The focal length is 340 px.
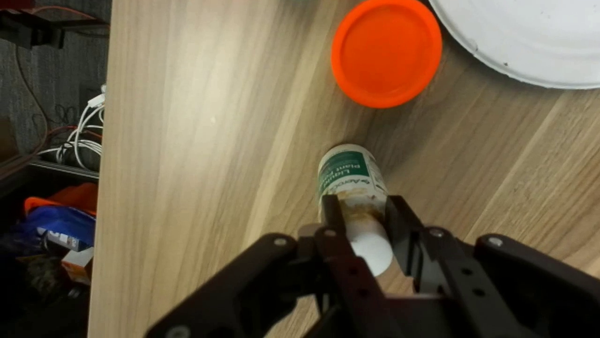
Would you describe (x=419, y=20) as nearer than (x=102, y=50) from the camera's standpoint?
Yes

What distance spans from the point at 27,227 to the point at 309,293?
4.627 feet

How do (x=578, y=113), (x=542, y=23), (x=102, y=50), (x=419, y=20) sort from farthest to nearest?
(x=102, y=50)
(x=578, y=113)
(x=542, y=23)
(x=419, y=20)

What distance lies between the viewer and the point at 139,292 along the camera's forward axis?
1.030 ft

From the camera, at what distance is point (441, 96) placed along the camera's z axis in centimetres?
22.2

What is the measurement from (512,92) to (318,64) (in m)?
0.124

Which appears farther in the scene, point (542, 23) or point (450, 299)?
point (542, 23)

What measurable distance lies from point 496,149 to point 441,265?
16.8 cm

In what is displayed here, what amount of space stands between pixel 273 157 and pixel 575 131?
0.663ft

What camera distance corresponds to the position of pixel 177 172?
0.257 metres

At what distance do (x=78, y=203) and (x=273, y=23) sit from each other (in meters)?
1.300

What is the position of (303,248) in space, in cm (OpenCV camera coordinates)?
(0.0, 2.8, 12.6)

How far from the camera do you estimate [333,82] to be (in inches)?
8.73

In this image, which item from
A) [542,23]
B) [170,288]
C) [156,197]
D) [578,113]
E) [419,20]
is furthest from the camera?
[170,288]

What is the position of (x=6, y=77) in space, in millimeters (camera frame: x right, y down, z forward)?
(-1141, -362, 1332)

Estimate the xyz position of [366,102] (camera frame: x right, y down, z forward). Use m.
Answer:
(0.032, -0.034, 0.170)

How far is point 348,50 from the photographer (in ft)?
0.542

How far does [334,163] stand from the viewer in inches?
8.32

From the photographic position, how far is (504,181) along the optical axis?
0.245 meters

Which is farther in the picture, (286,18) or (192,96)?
(192,96)

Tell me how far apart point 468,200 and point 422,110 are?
8.0 centimetres

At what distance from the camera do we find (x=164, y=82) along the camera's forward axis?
228 millimetres

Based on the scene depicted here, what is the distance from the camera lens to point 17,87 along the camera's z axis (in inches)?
53.06
